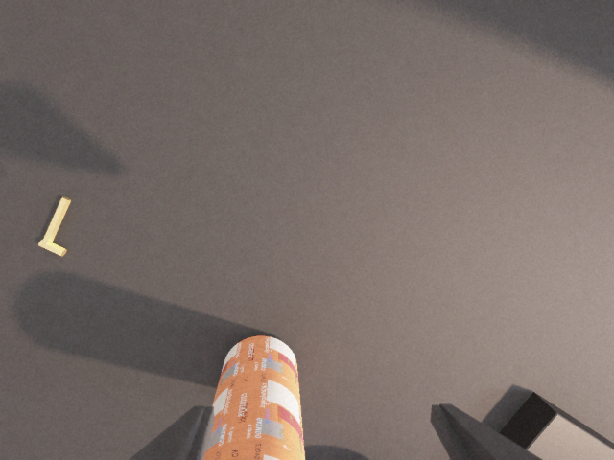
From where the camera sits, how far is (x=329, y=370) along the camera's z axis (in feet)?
0.859

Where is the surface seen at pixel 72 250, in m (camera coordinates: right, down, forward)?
(-0.155, 0.014, 0.229)

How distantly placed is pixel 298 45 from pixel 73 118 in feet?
0.478

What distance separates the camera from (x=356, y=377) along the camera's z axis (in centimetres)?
26.5

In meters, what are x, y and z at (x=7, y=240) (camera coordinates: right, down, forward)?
(-0.194, 0.007, 0.225)

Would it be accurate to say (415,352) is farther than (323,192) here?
Yes

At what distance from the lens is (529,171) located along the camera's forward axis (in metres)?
0.242

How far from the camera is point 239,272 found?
0.241m

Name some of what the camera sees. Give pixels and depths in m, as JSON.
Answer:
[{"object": "hex key", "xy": [55, 227], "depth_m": 0.221}, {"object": "can", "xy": [257, 403], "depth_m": 0.178}]

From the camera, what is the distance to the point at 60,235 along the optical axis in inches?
8.93

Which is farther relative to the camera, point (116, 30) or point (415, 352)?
point (415, 352)

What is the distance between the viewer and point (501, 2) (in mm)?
219

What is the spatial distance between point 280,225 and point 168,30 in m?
0.137

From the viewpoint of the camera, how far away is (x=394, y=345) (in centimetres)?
26.2

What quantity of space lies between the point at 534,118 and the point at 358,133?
121mm

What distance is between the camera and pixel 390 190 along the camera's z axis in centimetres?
23.8

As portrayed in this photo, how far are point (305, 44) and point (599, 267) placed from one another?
268mm
